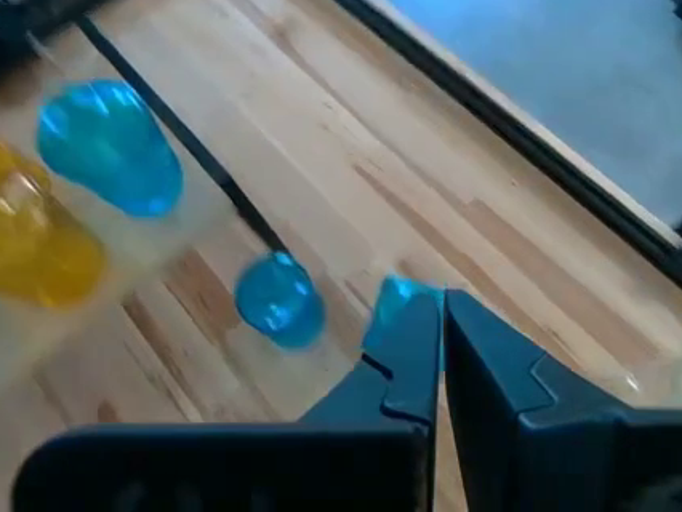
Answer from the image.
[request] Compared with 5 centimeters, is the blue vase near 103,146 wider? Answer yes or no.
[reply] Yes
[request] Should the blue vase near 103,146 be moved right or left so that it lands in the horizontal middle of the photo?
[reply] right
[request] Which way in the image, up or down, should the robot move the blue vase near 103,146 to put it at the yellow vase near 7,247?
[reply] down
